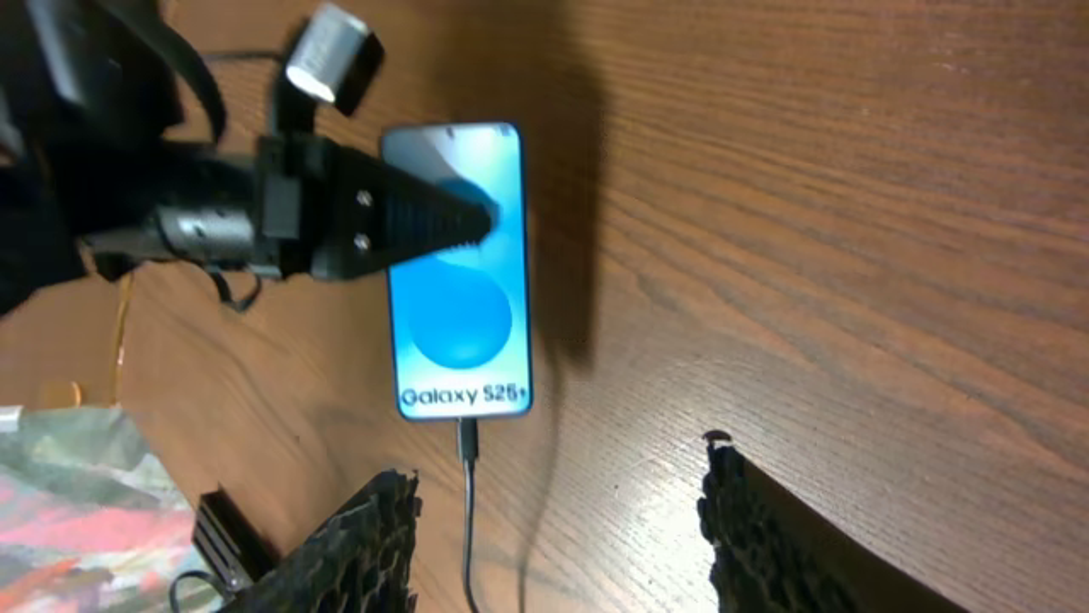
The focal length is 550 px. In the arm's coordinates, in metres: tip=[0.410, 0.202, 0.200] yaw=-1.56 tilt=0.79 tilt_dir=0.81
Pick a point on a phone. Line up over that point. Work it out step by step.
Phone: pixel (460, 288)
Spot straight below the gripper: (795, 411)
Offset right in the image ≈ -0.141 m
Offset up in the image ≈ 0.060 m
Image right, in the arm's axes = (cos(yaw), sin(yaw)) = (cos(-1.56), sin(-1.56)) = (0.011, -1.000)
Image up, in the arm's axes = (-sin(yaw), cos(yaw)) = (1.000, 0.011)
Move = offset right × image right + offset up × image up = -0.141 × (0.011, -1.000) + 0.060 × (1.000, 0.011) = (0.058, 0.142) m
Target = tip + move = (0.410, 0.202) + (0.058, 0.142) = (0.468, 0.344) m
Distance to move = √(0.058² + 0.142²) = 0.153 m
Lined up to begin with (within 0.02 m)? 0.153 ≥ 0.02, so no
